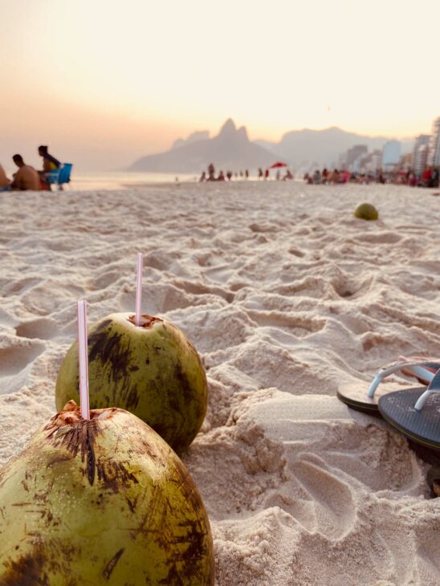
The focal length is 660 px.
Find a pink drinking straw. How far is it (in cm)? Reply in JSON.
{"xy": [83, 360], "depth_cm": 50.3}
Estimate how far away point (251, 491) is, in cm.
66.7
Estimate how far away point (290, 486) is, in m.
0.671
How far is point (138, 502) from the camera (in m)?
0.459
